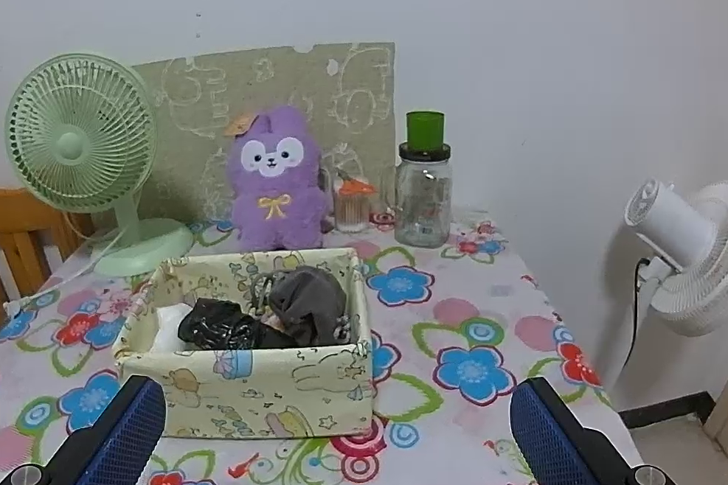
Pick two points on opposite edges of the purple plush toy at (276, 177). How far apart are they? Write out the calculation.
True size ≈ 13.3 cm
Edge pixels: (228, 182), (319, 174)
Apparent size = √((319 - 228)² + (182 - 174)²) = 91 px
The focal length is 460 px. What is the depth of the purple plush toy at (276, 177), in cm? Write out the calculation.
Depth = focal length · true size / apparent size = 460 · 13.3 / 91 = 67.2 cm
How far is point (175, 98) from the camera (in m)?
0.674
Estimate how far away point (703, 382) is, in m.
1.017
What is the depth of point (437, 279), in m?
0.562
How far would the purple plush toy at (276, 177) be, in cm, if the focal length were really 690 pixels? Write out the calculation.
Depth = focal length · true size / apparent size = 690 · 13.3 / 91 = 100.8 cm
